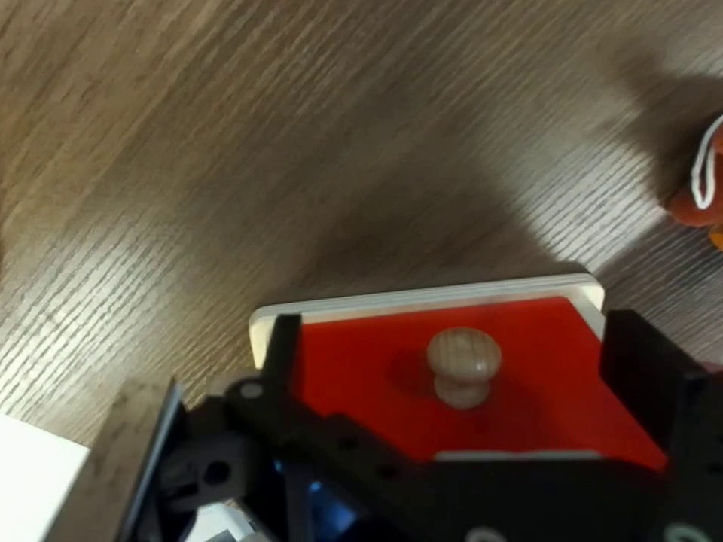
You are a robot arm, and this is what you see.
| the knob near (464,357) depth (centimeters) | 16.9 |
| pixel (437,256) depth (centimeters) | 22.1 |
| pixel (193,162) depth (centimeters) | 19.1 |
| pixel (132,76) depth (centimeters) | 17.3 |
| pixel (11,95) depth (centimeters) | 17.4 |
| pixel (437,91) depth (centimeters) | 18.3 |
